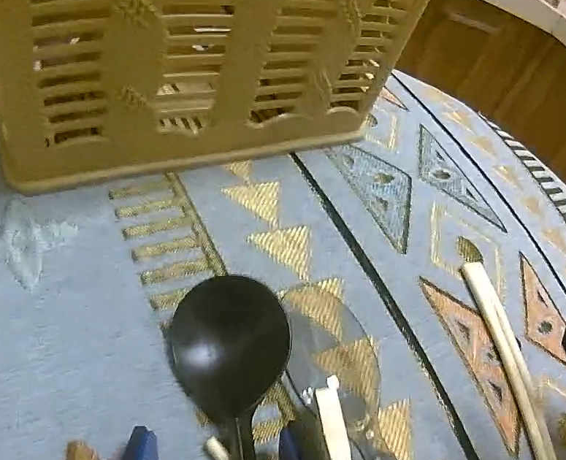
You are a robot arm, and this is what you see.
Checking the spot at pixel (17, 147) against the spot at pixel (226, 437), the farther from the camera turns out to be the spot at pixel (17, 147).
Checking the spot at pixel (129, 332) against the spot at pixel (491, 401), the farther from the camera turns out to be the spot at pixel (491, 401).
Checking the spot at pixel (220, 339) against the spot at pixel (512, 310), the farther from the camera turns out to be the spot at pixel (512, 310).
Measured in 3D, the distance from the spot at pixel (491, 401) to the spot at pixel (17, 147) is 21.2 centimetres.
